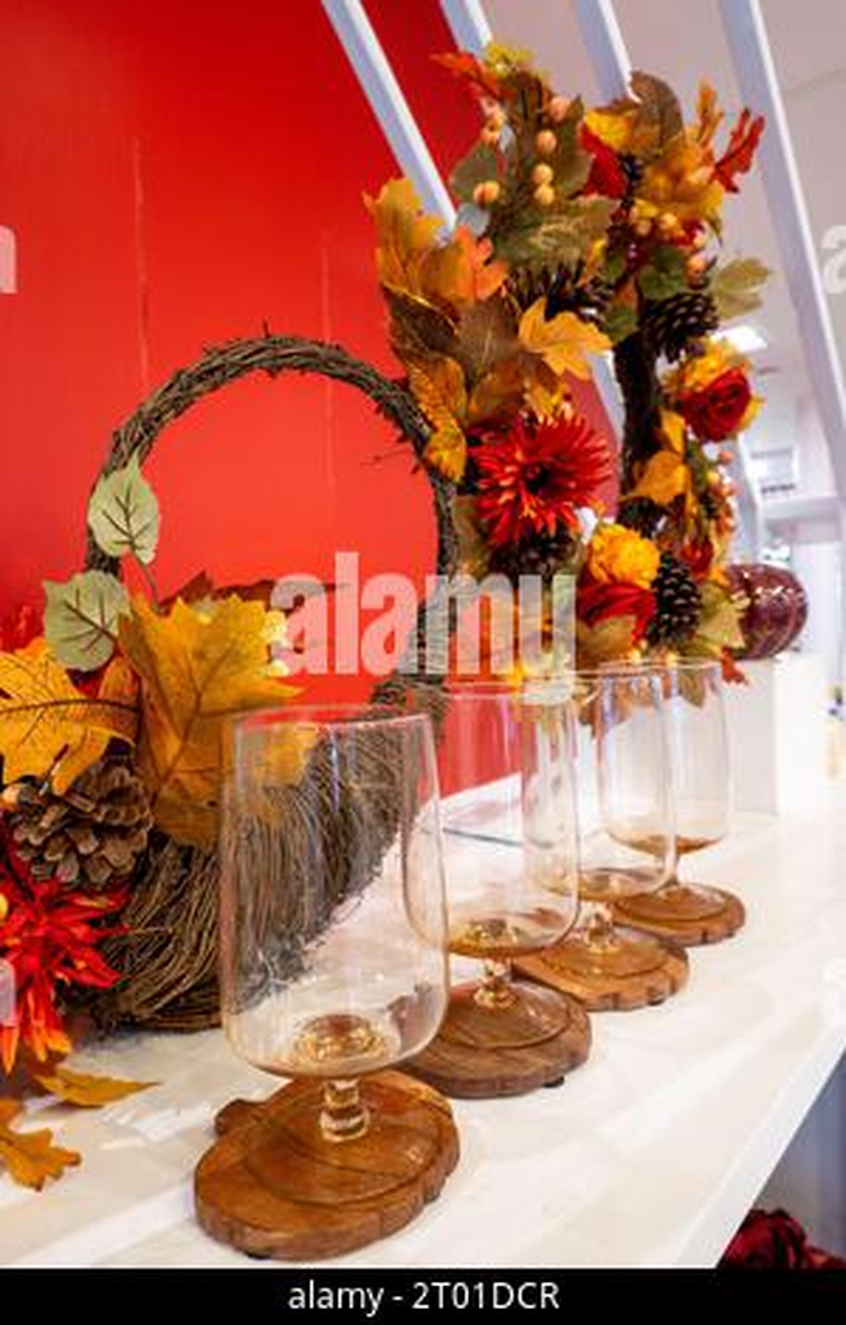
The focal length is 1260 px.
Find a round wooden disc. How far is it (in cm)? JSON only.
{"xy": [322, 1176], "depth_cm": 53.4}
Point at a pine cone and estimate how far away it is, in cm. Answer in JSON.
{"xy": [675, 604], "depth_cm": 93.7}
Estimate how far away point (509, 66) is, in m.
0.862
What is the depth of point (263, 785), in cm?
53.5
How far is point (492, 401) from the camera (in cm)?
81.6
